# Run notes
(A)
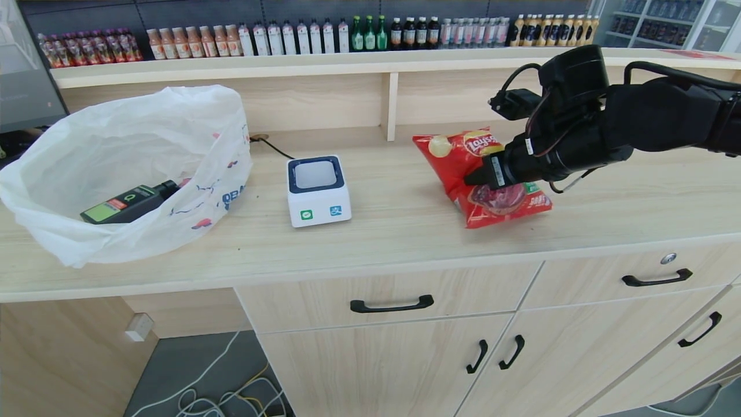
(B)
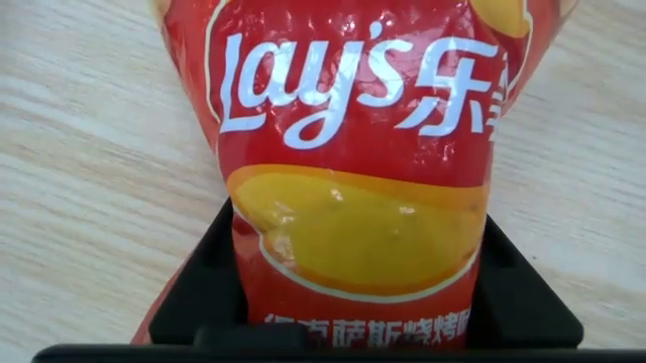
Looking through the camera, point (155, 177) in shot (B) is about 16.5cm away.
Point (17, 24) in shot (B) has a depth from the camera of 18.1cm.
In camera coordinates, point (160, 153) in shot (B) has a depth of 16.7cm.
